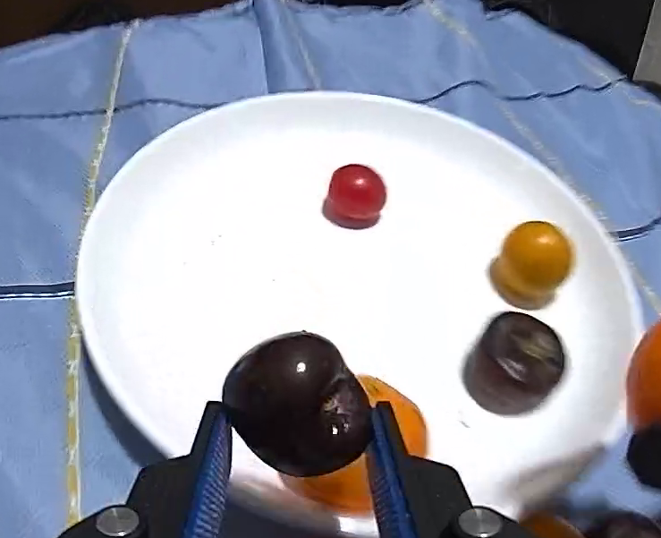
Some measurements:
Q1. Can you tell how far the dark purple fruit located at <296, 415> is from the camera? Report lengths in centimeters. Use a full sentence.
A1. In this image, the depth of the dark purple fruit located at <296, 415> is roughly 10.4 centimeters.

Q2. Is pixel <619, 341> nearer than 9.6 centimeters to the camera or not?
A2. No.

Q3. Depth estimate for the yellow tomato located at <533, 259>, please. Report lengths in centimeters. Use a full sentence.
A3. From where the picture was taken, the yellow tomato located at <533, 259> is about 24.6 centimeters away.

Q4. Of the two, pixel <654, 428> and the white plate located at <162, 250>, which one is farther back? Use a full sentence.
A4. Comparing how far pixel <654, 428> and the white plate located at <162, 250> are from the camera, the farther is the white plate located at <162, 250>.

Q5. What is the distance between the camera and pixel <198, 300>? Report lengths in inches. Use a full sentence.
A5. The distance between the lens and pixel <198, 300> is 9.5 inches.

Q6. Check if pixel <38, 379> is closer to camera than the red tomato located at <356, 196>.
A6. Yes.

